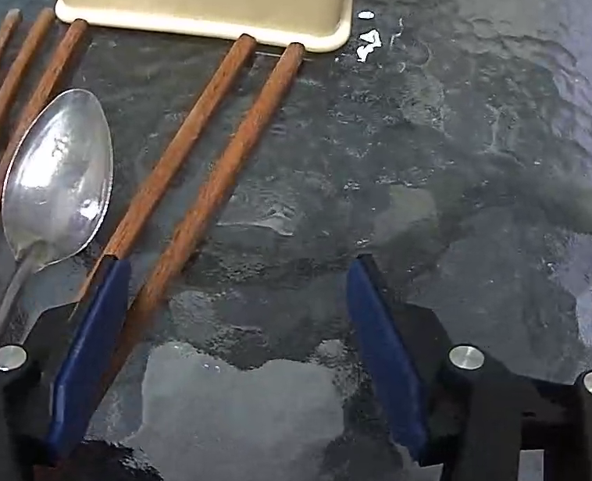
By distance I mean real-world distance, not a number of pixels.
Prompt: How far is it from pixel (x=231, y=88) over to pixel (x=166, y=10)? Reply in plain English.
Response: Best guess: 47 mm.

Prompt: In this image, is pixel (x=432, y=347) over 200 mm away from the camera?
Response: no

Prompt: Judging by depth only, is pixel (x=205, y=256) nearer to the viewer than pixel (x=166, y=10)?
Response: yes

Prompt: What's the range from the camera to pixel (x=297, y=466)? Reply in plain English.
Response: About 117 mm from the camera.

Prompt: Which is the more faraway one, pixel (x=231, y=88) or pixel (x=37, y=171)? Reply in plain English.
Response: Pixel (x=231, y=88) is deeper.

Prompt: Guess how far pixel (x=214, y=94) is from the lens. Reply in plain English.
Response: The depth is 160 mm.

